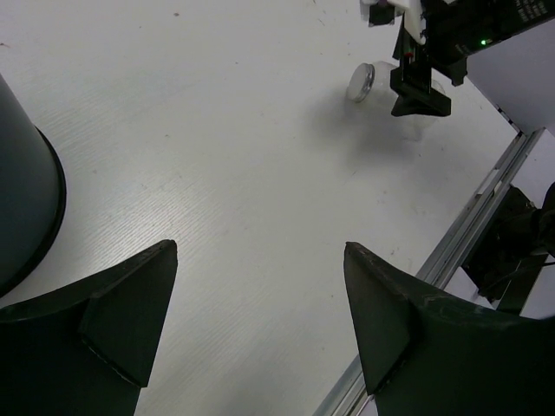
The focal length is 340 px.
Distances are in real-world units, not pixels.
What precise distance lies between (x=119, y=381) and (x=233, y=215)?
0.306 m

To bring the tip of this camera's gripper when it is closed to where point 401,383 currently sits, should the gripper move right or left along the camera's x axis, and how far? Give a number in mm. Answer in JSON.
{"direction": "right", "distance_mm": 37}

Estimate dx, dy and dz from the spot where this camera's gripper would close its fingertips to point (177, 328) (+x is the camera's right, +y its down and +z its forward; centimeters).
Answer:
(-8.9, 10.2, 19.4)

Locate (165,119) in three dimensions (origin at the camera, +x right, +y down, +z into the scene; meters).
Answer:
(-0.127, -0.111, 0.408)

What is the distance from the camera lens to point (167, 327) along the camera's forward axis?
0.341 m

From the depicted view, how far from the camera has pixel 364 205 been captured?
46.2cm

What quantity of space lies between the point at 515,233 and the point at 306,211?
0.312m

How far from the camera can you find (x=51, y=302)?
81 mm

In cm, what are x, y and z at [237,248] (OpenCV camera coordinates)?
(-3.8, 4.2, 38.8)

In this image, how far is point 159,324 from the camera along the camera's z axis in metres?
0.129

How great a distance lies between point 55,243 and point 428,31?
433mm

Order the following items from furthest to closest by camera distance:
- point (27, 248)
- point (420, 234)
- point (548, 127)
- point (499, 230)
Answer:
point (548, 127)
point (499, 230)
point (420, 234)
point (27, 248)

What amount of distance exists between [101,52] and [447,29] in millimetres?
390

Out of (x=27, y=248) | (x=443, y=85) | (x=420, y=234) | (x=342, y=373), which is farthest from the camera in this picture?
(x=443, y=85)

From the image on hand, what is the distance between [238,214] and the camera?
40.1cm

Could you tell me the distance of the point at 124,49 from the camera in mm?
419

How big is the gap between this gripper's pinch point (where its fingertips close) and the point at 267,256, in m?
0.250

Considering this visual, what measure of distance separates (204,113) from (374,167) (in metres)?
0.247

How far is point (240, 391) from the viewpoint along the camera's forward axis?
0.344 meters

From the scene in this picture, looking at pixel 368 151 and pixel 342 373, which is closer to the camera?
pixel 342 373

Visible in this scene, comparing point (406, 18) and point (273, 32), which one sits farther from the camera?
point (273, 32)

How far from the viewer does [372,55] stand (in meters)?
0.558

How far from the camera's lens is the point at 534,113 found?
25.09 inches

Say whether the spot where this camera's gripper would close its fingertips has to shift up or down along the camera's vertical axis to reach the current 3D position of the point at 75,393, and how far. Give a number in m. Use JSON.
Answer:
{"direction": "down", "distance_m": 0.025}

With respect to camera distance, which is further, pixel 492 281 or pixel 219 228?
pixel 492 281

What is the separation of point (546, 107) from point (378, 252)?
47.4cm

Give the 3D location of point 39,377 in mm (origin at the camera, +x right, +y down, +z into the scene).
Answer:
(-45, 32, 65)
